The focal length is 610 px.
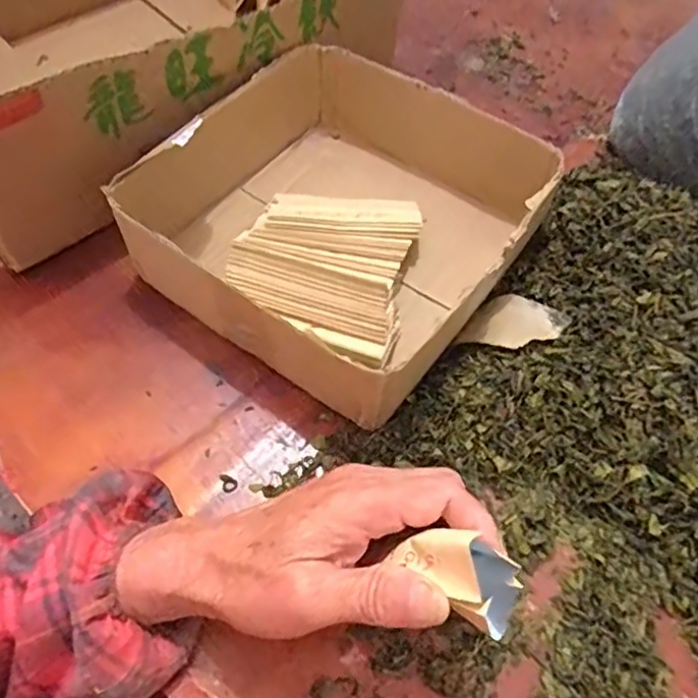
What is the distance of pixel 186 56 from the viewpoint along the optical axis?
0.40 meters

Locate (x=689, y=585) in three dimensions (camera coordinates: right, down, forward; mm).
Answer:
(193, 134, 348)

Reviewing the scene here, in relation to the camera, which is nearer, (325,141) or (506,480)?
(506,480)

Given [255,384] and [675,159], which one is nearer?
[255,384]

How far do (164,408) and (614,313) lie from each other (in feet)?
0.96

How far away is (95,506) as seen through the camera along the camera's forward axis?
0.30 meters

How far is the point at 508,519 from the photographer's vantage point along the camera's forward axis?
0.37 meters

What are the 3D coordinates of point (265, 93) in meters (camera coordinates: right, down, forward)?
(-0.061, -0.185, 0.444)

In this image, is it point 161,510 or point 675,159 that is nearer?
point 161,510

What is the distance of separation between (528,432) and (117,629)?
250 millimetres

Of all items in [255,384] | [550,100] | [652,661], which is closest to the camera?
[652,661]

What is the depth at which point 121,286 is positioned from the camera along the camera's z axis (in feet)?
1.44

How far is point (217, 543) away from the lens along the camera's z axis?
28.7 cm

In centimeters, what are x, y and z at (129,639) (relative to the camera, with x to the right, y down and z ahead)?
(-10.0, 13.2, 27.9)

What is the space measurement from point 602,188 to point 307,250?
0.23m

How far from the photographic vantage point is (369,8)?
1.590 feet

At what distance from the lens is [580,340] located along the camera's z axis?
0.39 m

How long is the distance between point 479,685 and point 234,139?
1.258ft

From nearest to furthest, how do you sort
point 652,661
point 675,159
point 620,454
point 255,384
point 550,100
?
1. point 652,661
2. point 620,454
3. point 255,384
4. point 675,159
5. point 550,100

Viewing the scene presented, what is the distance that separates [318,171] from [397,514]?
315mm

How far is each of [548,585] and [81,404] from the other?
1.010 feet

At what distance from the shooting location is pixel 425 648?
0.33m

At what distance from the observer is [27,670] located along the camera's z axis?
285 mm
